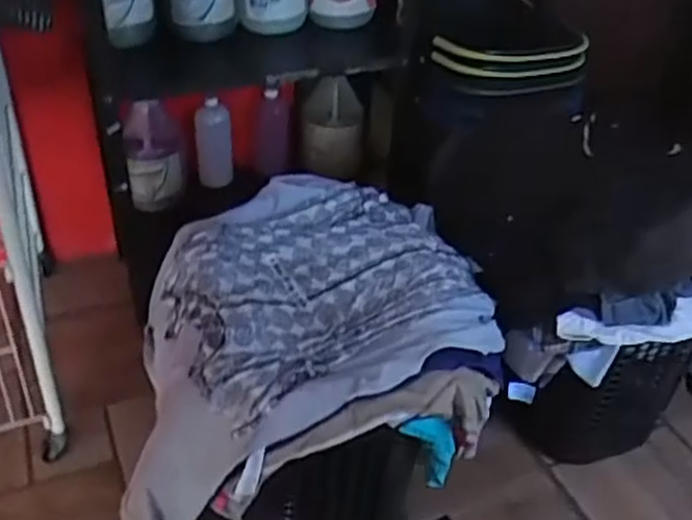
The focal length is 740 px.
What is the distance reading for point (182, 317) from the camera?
1.13 m

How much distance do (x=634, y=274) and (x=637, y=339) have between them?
0.10 m

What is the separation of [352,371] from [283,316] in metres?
0.15

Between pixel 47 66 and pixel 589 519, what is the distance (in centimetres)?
131.3

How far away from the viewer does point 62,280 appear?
5.922ft

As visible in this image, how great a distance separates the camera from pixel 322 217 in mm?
1240

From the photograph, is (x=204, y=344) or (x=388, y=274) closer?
(x=204, y=344)

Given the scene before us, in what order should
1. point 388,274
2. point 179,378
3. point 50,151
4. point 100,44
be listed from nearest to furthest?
1. point 179,378
2. point 388,274
3. point 100,44
4. point 50,151

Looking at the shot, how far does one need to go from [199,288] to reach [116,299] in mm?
837

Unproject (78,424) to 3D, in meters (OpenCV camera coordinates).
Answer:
(-0.512, 0.315, 1.433)

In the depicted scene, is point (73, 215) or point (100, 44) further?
point (73, 215)

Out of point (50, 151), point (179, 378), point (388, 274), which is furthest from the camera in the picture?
point (50, 151)

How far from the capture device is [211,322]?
3.446ft

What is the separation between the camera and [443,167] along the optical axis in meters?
1.47

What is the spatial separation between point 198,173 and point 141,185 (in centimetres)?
17.9

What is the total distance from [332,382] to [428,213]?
1.500 feet

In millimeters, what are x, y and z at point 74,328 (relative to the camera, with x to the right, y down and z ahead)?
(-579, 144, 1586)

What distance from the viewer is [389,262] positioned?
3.765 feet

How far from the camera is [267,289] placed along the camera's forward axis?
1117mm

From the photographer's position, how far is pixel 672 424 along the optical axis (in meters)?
1.49

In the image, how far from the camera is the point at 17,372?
1270 millimetres

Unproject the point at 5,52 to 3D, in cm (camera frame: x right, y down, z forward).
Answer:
(-65.6, -40.0, 140.7)

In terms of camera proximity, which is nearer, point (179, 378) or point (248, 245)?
point (179, 378)
